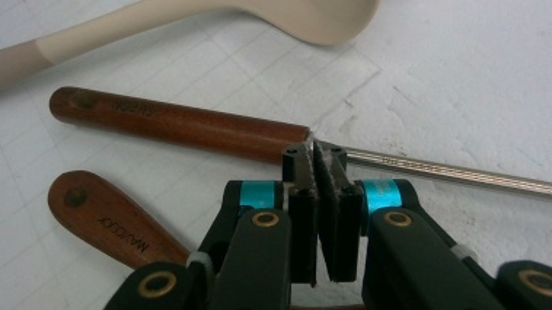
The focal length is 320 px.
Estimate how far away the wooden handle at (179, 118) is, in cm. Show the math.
Actual size: about 1.6 cm
Edges: (176, 142), (182, 106)
Size in the image = sqrt((182 - 176)^2 + (142 - 106)^2) = 36 px
Depth = focal length * actual size / size in the image = 320 * 1.6 / 36 = 14.2 cm
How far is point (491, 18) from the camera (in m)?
0.151
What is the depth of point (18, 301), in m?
0.129
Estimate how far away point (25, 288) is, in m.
0.131
